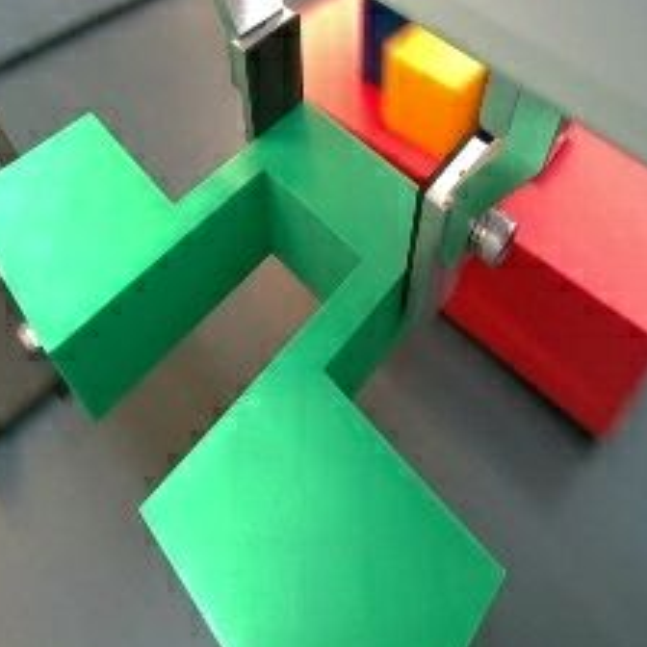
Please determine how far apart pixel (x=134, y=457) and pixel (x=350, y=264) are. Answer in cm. approx. 12.2 centimeters
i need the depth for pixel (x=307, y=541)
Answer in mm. approx. 98 millimeters
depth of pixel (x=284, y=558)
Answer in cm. approx. 9.6 centimeters
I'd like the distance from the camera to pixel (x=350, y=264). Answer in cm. approx. 14.0 centimeters
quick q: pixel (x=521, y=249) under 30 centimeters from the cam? yes
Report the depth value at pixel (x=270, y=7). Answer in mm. approx. 144 millimeters
